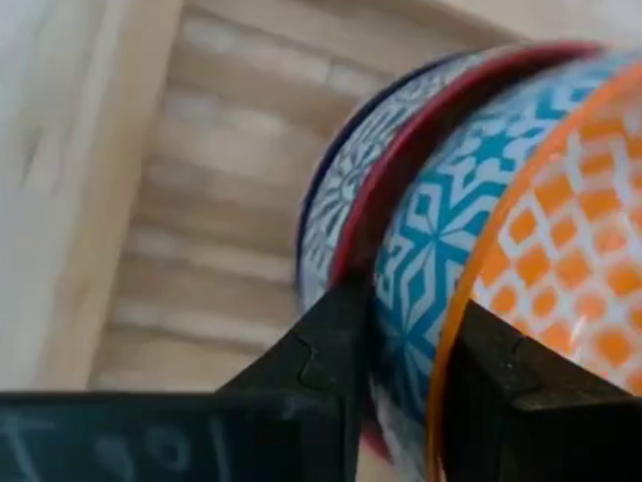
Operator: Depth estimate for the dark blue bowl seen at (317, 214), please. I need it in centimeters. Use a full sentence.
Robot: Along the camera's viewing axis, the dark blue bowl seen at (317, 214) is 11.4 centimetres out.
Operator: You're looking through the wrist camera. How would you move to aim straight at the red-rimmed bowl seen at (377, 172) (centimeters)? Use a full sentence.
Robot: To line the gripper up with the red-rimmed bowl seen at (377, 172), it should move 0.5 centimetres to the left and 2.8 centimetres up.
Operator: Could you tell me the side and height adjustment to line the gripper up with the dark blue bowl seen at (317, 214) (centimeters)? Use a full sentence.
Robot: Centering the claw on the dark blue bowl seen at (317, 214) means moving it 1.8 centimetres to the left and 1.5 centimetres up.
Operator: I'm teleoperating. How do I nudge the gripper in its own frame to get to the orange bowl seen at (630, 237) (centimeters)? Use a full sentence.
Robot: In the end effector's own frame, reaching the orange bowl seen at (630, 237) takes a move of 6.7 centimetres to the right, 0.1 centimetres up and 2.9 centimetres forward.
